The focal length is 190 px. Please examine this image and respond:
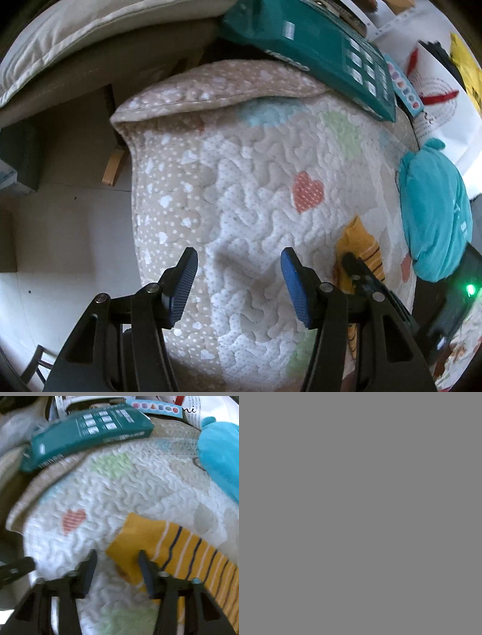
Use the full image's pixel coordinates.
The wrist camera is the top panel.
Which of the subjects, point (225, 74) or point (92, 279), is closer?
point (225, 74)

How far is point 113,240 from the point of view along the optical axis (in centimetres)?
34.1

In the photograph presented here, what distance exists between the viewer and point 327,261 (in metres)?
0.179

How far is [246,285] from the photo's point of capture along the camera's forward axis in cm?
14.4

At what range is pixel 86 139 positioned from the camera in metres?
0.328

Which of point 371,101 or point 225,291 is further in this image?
point 371,101

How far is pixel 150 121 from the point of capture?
16.7cm

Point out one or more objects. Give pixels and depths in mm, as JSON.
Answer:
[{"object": "quilted heart-print blanket", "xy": [246, 193], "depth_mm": 154}]

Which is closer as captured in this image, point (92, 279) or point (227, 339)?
point (227, 339)

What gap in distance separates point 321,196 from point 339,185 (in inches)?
1.61

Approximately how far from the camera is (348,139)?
22.5cm

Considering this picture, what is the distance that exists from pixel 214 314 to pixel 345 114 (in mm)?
312

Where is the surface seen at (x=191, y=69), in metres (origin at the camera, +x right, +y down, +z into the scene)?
(-0.048, -0.132, 0.144)

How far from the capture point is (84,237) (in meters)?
0.312

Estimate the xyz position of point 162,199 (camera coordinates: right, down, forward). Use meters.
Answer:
(-0.067, -0.003, 0.152)

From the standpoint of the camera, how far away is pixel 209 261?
0.460 feet

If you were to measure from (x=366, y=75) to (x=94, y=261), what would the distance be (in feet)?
2.076

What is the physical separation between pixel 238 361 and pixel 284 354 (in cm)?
4.9
